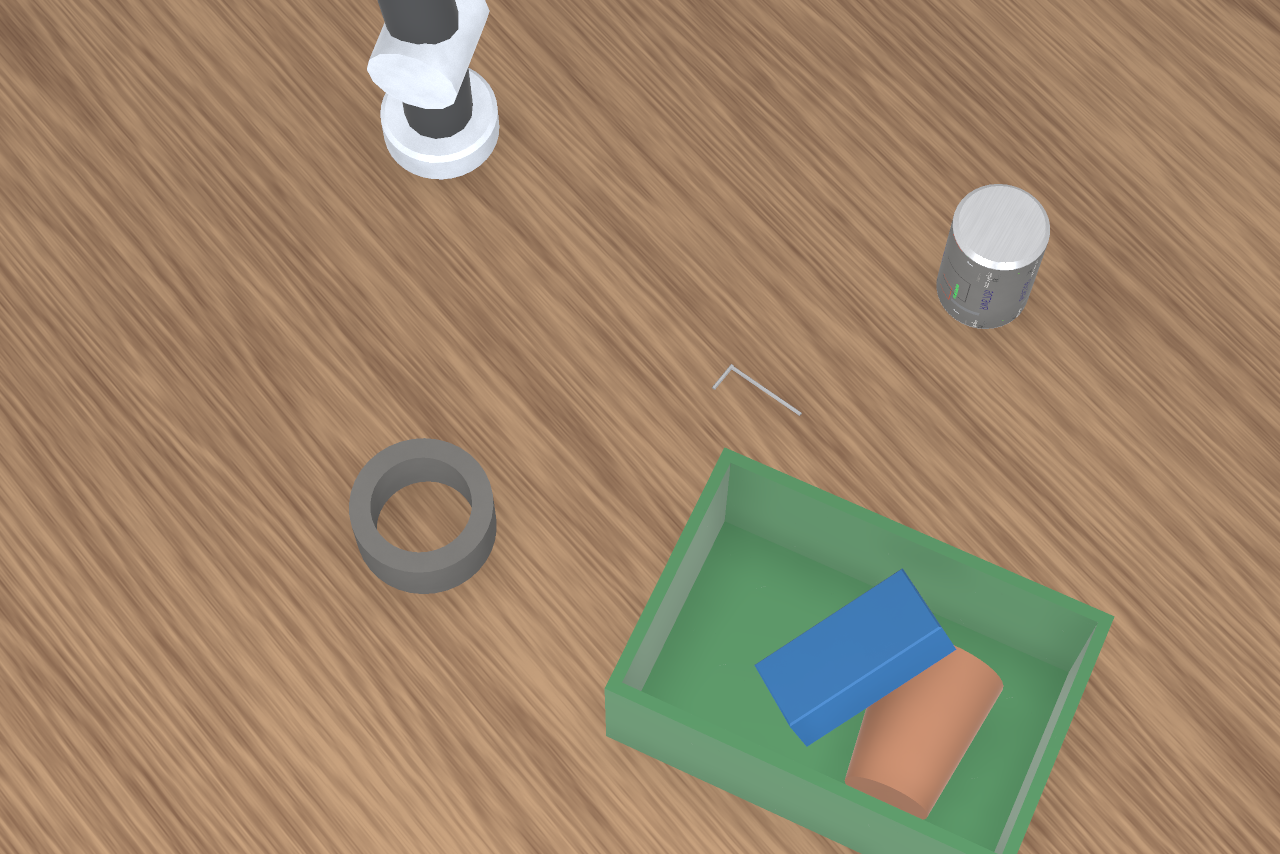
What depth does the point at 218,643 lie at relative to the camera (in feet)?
5.680

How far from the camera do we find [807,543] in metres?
1.732

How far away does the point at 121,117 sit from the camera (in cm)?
191.2

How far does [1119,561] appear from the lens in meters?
1.760

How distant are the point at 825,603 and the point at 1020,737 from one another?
0.573 feet

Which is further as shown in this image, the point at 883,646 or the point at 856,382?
the point at 856,382

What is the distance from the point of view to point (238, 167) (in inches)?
74.55

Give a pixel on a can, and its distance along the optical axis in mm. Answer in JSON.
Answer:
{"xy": [992, 255], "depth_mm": 1740}

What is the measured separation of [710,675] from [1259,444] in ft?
1.541

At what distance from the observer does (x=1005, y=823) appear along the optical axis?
167.6 cm

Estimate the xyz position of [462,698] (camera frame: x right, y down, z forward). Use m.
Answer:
(-0.132, 0.202, 1.715)

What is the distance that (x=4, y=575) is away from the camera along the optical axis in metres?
1.752

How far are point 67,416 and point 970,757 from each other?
2.435ft

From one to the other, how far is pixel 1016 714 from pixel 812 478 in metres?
0.239

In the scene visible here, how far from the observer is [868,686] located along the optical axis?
5.290 ft

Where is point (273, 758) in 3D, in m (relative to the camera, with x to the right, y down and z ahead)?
(-0.269, 0.243, 1.696)

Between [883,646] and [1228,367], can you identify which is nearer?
[883,646]

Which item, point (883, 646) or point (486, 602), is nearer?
point (883, 646)
